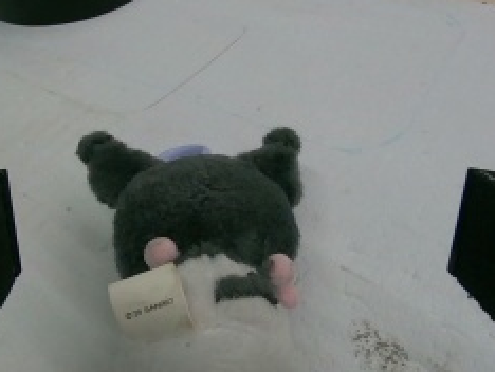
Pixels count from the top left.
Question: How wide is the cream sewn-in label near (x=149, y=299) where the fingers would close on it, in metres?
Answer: The real-world width of the cream sewn-in label near (x=149, y=299) is close to 0.017 metres.

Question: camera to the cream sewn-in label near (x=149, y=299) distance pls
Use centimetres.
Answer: The cream sewn-in label near (x=149, y=299) is at a depth of 11.3 centimetres.

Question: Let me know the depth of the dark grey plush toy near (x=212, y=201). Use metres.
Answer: The dark grey plush toy near (x=212, y=201) sits 0.144 metres from the camera.

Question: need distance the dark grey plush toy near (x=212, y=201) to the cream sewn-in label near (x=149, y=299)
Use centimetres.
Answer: The distance from the dark grey plush toy near (x=212, y=201) to the cream sewn-in label near (x=149, y=299) is 4.2 centimetres.

